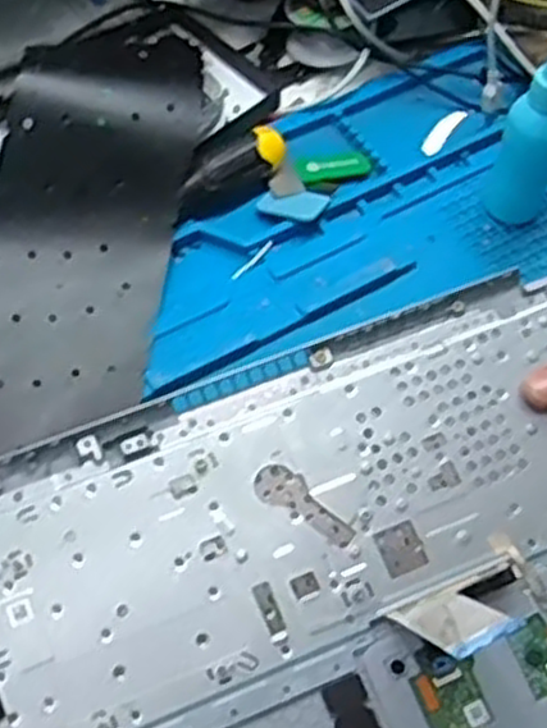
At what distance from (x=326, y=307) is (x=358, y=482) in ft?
0.42

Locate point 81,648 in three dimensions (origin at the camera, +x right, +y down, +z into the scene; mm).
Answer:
(-83, 123, 393)

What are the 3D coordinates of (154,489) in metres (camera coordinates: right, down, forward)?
(-0.055, 0.058, 0.422)

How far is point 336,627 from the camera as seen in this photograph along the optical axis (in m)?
0.41

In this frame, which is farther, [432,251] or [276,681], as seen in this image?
[432,251]

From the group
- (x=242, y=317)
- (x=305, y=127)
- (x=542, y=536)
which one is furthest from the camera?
(x=305, y=127)

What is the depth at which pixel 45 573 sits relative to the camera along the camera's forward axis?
0.40 metres

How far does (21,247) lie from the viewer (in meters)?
0.50

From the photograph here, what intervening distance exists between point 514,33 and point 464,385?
0.29 metres

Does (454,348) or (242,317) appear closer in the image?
(454,348)

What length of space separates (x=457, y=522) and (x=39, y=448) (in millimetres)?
197

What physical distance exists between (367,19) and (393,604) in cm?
37.0

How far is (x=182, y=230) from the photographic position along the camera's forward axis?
1.802 feet

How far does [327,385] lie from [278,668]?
135mm

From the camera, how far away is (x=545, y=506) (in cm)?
43.3

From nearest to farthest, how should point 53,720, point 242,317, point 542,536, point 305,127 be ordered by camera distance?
1. point 53,720
2. point 542,536
3. point 242,317
4. point 305,127

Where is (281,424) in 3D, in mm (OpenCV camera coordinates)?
(4, 29, 437)

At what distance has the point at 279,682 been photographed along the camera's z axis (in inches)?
15.55

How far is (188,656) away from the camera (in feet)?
1.30

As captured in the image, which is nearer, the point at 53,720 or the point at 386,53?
the point at 53,720

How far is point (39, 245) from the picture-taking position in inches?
19.98

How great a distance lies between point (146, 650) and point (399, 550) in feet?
0.40

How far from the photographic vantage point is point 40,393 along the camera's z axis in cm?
47.6
